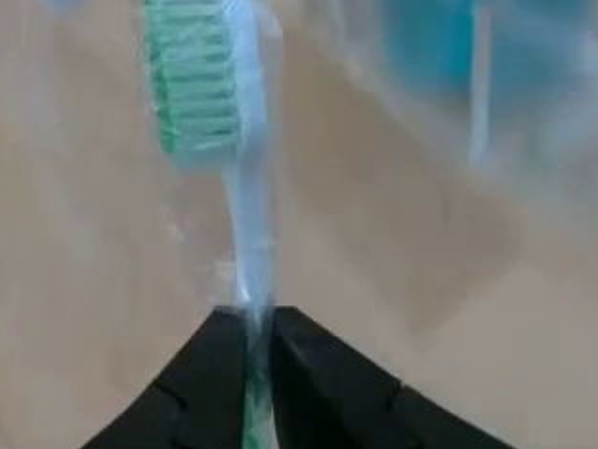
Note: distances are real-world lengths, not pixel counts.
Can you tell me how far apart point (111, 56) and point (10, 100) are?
0.058 meters

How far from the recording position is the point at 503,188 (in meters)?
0.222

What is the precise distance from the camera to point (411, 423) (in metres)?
0.067

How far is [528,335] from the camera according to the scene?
0.199 meters

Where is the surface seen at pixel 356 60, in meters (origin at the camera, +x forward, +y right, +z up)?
(0.259, 0.022, 0.067)

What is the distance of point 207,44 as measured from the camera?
99 mm

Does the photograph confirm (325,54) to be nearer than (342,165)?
No

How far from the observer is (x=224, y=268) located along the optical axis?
22.9 cm

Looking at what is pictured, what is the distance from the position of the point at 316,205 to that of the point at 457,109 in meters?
0.062

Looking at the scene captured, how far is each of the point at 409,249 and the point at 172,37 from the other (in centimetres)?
13.8

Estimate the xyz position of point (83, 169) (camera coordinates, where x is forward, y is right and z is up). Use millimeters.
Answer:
(266, -97, 25)

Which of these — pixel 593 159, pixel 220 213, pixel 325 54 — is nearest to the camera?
pixel 593 159

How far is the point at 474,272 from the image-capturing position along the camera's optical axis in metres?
0.211

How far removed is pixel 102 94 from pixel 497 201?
178 mm

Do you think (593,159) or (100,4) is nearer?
(593,159)

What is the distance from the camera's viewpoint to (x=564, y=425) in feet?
0.612

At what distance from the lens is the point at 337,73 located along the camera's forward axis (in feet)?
0.848
